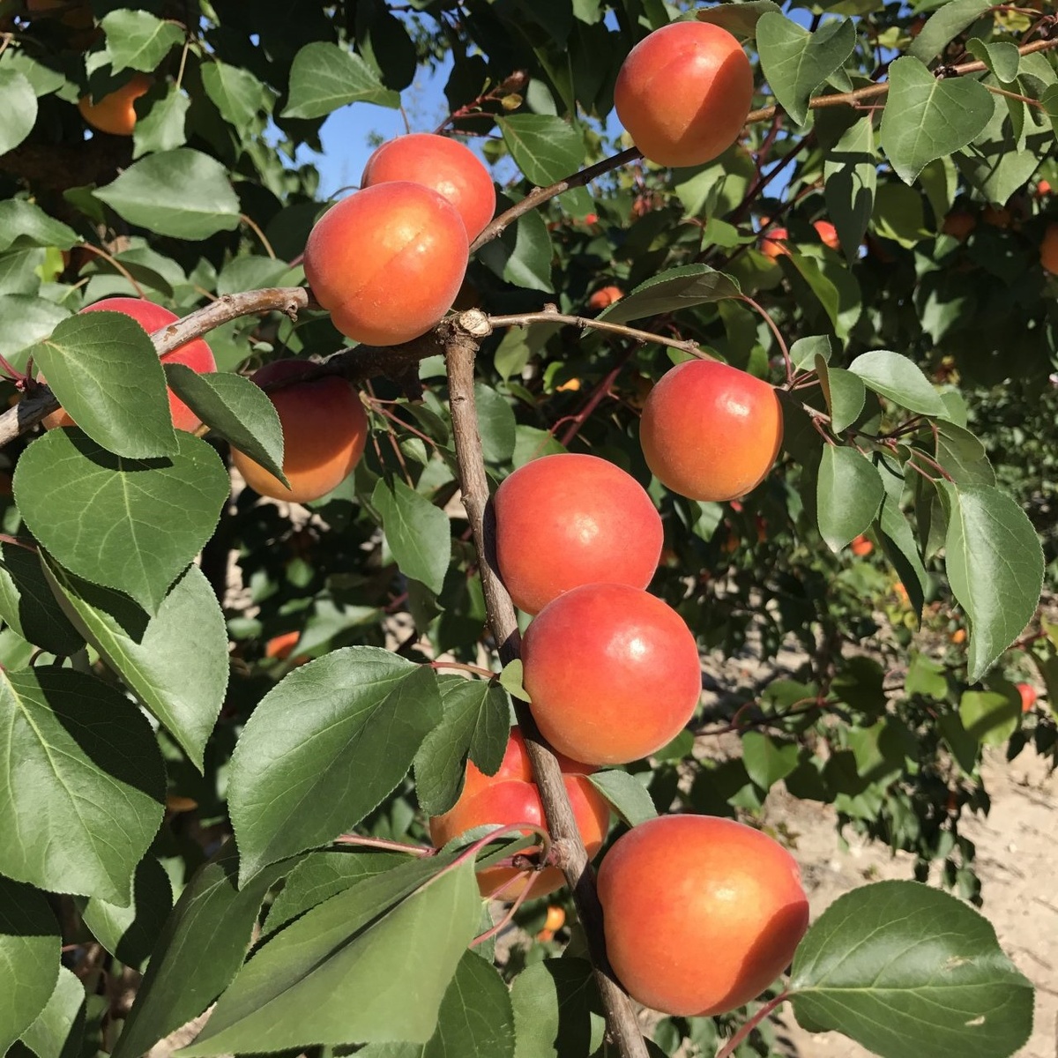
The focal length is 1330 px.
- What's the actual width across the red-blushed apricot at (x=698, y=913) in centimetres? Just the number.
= 4.9
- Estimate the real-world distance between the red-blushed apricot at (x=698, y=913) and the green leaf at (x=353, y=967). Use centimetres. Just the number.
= 9.4
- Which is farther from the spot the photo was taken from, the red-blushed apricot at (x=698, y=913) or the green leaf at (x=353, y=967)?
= red-blushed apricot
